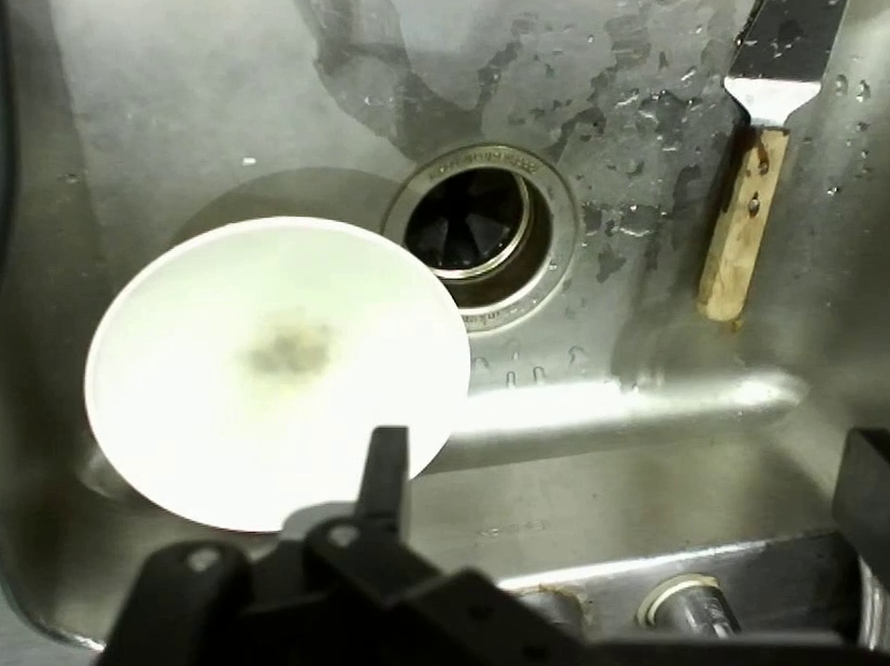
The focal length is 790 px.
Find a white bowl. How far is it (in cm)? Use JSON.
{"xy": [281, 343], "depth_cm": 40.1}
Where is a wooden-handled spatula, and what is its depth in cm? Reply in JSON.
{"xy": [772, 80], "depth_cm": 42.7}
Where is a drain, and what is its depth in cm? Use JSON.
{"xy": [481, 211], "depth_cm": 45.8}
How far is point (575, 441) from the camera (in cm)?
52.2
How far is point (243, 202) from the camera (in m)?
0.390
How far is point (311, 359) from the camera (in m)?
0.412
